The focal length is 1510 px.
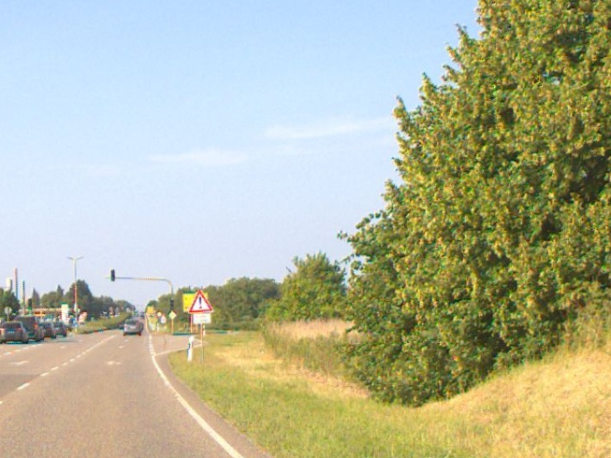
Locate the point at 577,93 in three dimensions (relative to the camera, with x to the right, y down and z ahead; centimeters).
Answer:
(452, -216, 2645)

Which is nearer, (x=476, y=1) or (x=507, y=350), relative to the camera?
(x=507, y=350)

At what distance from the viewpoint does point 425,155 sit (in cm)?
2903

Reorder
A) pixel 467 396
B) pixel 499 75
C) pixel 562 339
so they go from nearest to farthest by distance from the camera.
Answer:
pixel 467 396 → pixel 562 339 → pixel 499 75

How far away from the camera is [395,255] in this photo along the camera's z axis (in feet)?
90.5

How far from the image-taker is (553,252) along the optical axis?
24.8m

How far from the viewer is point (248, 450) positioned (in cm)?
1781

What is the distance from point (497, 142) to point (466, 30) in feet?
9.41

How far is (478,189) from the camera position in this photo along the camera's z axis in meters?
26.1

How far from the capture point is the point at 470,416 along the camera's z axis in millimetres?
20877

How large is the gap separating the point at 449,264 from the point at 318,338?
24.0 meters

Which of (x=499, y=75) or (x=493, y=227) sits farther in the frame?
(x=499, y=75)

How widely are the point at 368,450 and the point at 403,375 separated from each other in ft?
38.0

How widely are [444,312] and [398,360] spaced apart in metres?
1.60

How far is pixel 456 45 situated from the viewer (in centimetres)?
2895

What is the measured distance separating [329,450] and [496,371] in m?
10.1

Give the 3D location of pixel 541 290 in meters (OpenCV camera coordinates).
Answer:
(3.75, 0.95, 24.94)

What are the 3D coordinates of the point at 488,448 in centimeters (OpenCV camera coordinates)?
(193, 222, 1634)

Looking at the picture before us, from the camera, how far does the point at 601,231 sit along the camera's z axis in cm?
2514

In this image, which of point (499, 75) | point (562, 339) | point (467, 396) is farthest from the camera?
point (499, 75)

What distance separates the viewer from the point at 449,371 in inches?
1046

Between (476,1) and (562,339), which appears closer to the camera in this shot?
(562,339)

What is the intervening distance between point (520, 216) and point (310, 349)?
2619 cm
